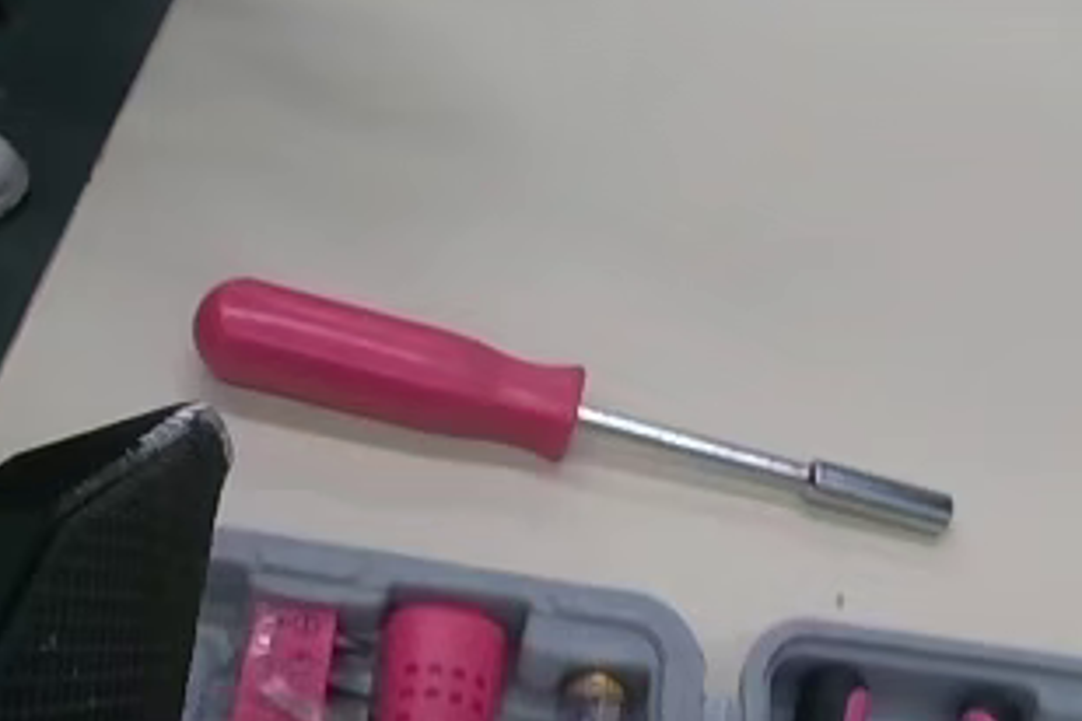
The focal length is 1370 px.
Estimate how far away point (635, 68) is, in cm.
39.7
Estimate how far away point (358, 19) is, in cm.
39.2
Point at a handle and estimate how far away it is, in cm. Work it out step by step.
Location: (278, 341)
Edge pixels: (198, 320), (575, 415)
Size in pixels = √((575 − 198)² + (415 − 320)²) = 389 px
Physical size ≈ 8.3 cm
Distance = focal length × physical size ÷ size in pixels = 1370 × 8.3 ÷ 389 = 29.2 cm
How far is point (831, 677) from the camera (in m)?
0.266
